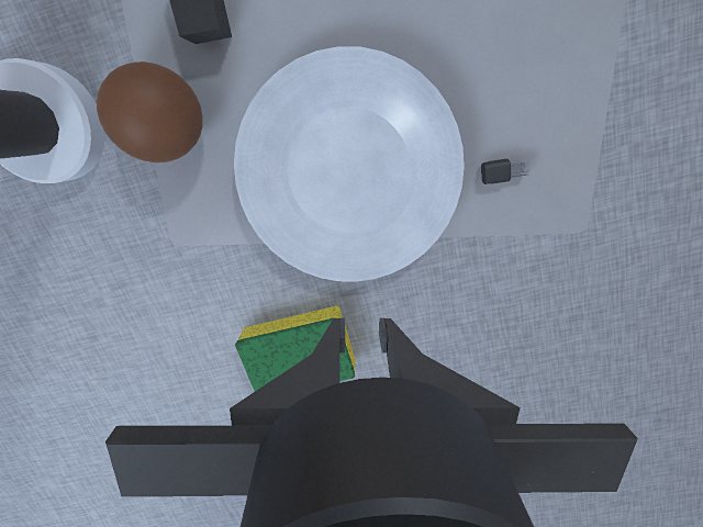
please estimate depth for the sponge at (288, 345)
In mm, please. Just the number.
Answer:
340
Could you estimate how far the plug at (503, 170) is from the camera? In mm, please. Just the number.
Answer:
304
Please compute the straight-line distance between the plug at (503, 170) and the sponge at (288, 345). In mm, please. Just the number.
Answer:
230
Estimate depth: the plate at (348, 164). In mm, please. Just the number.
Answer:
313
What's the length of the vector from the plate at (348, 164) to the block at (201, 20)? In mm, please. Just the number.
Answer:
139
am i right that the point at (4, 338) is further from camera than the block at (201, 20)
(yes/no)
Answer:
yes
